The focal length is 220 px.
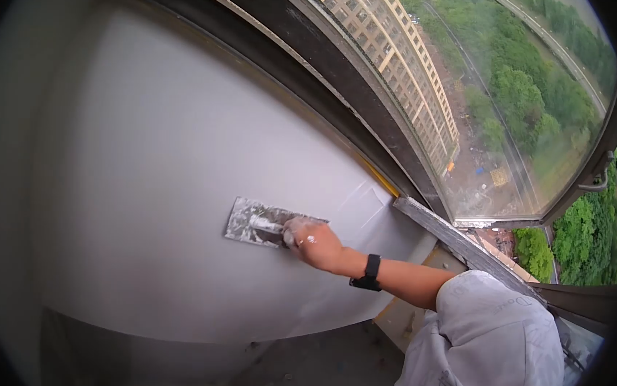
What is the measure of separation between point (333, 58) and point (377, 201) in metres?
0.459

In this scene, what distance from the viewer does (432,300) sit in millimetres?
330

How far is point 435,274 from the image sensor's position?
1.063 ft

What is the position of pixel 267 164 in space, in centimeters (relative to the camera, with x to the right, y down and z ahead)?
(-7.2, -4.9, 38.1)

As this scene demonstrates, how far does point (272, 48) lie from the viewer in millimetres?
262

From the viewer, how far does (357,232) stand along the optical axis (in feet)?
2.057

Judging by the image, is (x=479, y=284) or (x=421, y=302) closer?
(x=479, y=284)

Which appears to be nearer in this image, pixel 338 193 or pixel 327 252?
pixel 327 252

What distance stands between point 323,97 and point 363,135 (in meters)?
0.127

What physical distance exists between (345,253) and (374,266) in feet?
0.195

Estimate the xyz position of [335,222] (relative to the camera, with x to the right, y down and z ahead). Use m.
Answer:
(0.069, 0.074, 0.554)

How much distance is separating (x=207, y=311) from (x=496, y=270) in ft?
2.255

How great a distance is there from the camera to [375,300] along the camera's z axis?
42.31 inches

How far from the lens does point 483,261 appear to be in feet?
1.289

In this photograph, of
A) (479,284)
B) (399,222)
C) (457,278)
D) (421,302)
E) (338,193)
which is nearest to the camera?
(479,284)

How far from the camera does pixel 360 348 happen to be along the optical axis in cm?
169.1

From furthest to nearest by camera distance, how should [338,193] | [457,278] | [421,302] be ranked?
[338,193] > [421,302] > [457,278]

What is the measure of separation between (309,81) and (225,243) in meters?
0.314

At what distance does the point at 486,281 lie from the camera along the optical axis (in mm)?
238

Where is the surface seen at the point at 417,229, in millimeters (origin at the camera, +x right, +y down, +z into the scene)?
(484, 167, 904)

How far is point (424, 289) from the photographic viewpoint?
0.334 m

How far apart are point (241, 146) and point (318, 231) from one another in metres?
0.197
